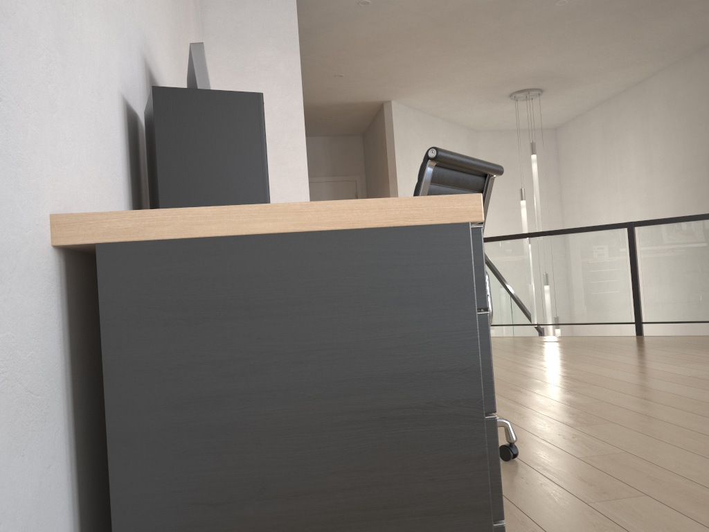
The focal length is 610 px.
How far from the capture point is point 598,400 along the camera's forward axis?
290cm

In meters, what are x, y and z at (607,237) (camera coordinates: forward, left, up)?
(5.53, -2.28, 0.25)

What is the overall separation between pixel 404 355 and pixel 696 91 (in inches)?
258

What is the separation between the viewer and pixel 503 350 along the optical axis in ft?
16.5

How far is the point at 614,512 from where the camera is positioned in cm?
157

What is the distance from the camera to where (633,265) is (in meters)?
5.38

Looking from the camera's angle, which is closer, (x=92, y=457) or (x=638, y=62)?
(x=92, y=457)

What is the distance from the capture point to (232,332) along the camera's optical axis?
84 cm

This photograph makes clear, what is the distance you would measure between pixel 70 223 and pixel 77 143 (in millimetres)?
207

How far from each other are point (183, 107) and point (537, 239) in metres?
5.06

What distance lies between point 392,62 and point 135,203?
16.0 feet

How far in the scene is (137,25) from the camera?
155 centimetres

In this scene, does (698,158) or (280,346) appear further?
(698,158)

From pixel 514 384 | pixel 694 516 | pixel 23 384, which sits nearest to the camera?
pixel 23 384

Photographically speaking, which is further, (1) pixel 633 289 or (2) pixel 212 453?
(1) pixel 633 289

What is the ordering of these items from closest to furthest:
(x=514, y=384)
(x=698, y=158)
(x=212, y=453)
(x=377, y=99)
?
(x=212, y=453), (x=514, y=384), (x=698, y=158), (x=377, y=99)

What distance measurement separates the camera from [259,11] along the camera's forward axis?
12.7 ft

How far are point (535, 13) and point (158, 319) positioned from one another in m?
4.95

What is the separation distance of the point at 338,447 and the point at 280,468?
0.08 meters

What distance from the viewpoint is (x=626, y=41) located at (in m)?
5.73

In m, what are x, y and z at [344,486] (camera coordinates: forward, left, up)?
(0.85, 0.01, -0.31)

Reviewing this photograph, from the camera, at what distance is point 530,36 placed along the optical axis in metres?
5.43

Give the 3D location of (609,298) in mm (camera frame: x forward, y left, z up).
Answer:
(5527, -2296, -296)
